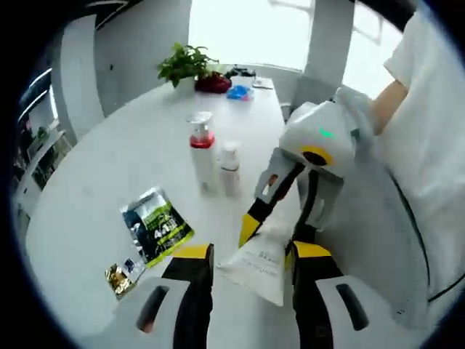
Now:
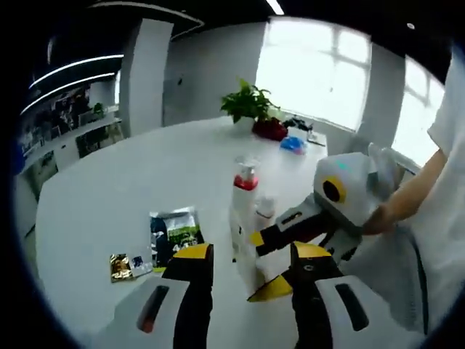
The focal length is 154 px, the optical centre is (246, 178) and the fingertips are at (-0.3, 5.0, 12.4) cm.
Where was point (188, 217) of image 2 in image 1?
[156, 197]
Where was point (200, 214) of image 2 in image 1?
[167, 189]
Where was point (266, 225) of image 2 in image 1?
[234, 179]
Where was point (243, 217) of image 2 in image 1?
[209, 176]
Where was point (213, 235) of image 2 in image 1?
[186, 205]
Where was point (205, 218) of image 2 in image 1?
[172, 191]
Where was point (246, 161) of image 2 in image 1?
[196, 117]
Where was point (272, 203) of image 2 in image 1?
[234, 154]
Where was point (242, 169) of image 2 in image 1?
[194, 127]
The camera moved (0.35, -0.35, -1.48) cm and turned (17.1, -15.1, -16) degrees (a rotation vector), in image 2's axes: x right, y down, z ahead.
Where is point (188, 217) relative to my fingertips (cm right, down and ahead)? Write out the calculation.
In image 1: (156, 197)
Lens distortion: too large to triangulate
Estimated depth ≈ 33.7 cm
Right of the camera ≈ -13.7 cm
Down from the camera ≈ 9.1 cm
From the fingertips = (right, down, depth) − fingertips = (-13.7, 9.1, 33.7) − (-0.3, 5.0, 12.4) = (-13.4, 4.1, 21.3) cm
Would closing now pinch that exact spot? no
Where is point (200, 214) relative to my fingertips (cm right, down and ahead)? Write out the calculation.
In image 1: (167, 189)
Lens distortion: small
With the camera's turn undone = (167, 189) rotated by (-17.1, 15.1, 16) degrees = (204, 217)
Shift in x = 204 − 200 = 4 px, too small to triangulate
Estimated depth ≈ 35.6 cm
Right of the camera ≈ -11.1 cm
Down from the camera ≈ 8.5 cm
From the fingertips = (right, down, depth) − fingertips = (-11.1, 8.5, 35.6) − (-0.3, 5.0, 12.4) = (-10.8, 3.5, 23.2) cm
Would closing now pinch that exact spot? no
